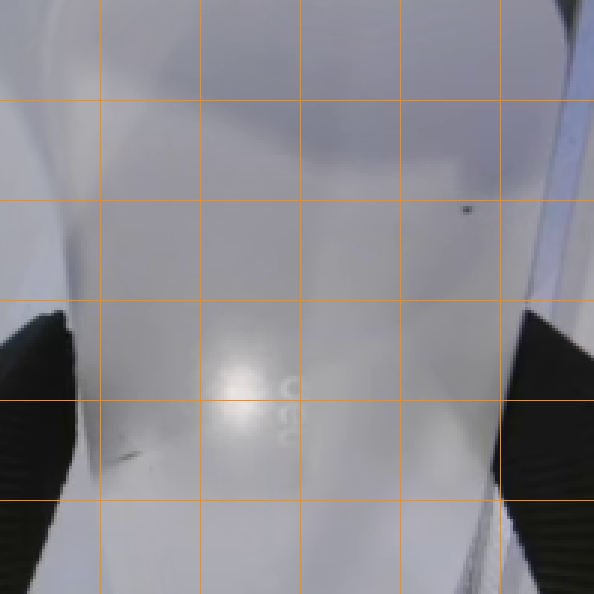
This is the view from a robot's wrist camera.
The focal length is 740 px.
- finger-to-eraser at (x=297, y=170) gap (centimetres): 4
